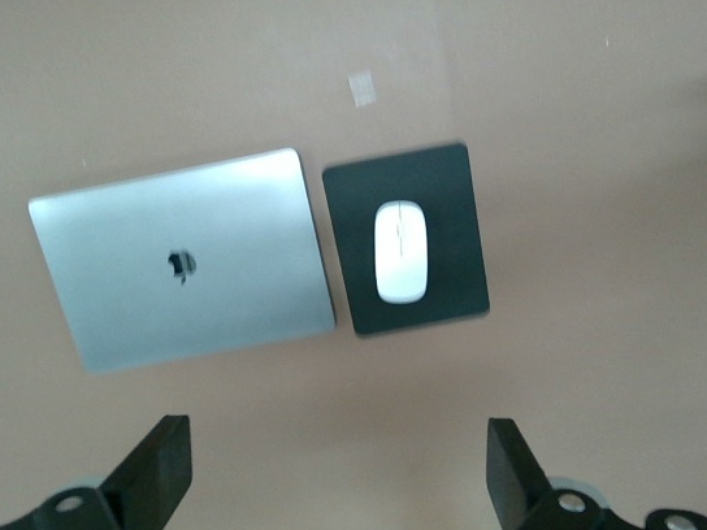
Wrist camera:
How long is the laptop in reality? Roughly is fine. 31 centimetres.
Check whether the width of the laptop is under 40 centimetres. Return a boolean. True
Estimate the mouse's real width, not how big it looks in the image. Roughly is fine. 6 centimetres.
